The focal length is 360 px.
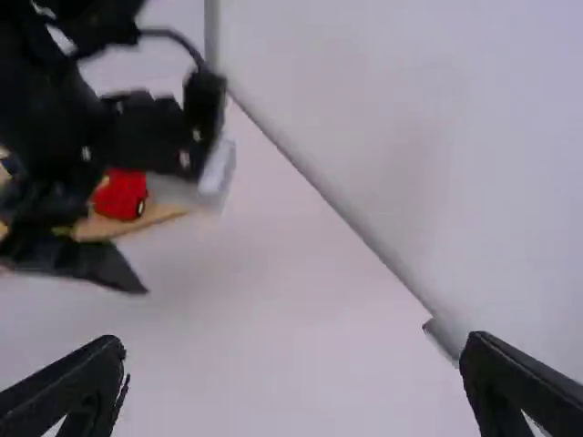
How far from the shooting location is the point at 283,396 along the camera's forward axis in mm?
388

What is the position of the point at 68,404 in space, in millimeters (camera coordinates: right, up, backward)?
(-46, -38, -73)

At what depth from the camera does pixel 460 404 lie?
41.5 centimetres

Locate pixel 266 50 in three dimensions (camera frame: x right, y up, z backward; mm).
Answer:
(-48, 318, -656)

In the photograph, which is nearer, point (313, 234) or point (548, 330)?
point (548, 330)

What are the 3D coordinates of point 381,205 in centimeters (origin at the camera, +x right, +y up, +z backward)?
(13.4, 2.7, -54.1)

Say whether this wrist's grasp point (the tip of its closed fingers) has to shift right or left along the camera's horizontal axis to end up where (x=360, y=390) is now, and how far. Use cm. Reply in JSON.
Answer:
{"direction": "right", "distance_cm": 7.7}

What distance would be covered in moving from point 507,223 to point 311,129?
350mm

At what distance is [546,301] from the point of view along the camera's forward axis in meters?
0.38

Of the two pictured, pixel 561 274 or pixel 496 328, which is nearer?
pixel 561 274

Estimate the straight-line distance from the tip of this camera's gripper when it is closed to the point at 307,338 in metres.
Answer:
0.36

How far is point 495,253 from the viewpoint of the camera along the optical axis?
1.355ft

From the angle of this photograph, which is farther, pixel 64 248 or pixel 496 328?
pixel 496 328

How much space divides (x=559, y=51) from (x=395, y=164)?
0.22m

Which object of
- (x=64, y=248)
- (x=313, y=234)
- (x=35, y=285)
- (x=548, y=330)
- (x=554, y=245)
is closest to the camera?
(x=64, y=248)

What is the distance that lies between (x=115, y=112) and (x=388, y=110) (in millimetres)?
362

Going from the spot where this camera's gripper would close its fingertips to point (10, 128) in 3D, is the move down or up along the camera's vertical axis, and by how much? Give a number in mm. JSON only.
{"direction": "up", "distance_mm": 81}

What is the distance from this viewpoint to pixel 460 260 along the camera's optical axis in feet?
1.50

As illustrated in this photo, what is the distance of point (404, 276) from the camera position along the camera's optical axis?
21.34 inches

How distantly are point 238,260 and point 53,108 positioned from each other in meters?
0.34

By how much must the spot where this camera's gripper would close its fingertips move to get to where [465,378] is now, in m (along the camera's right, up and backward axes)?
(0.045, -0.007, 0.000)

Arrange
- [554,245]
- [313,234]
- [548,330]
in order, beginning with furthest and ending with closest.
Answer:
[313,234] > [548,330] > [554,245]

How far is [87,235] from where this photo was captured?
0.48 m

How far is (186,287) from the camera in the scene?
1.495 ft

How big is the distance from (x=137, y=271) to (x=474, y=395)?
44.4 cm

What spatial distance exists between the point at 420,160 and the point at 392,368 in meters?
0.26

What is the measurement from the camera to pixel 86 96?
0.19 meters
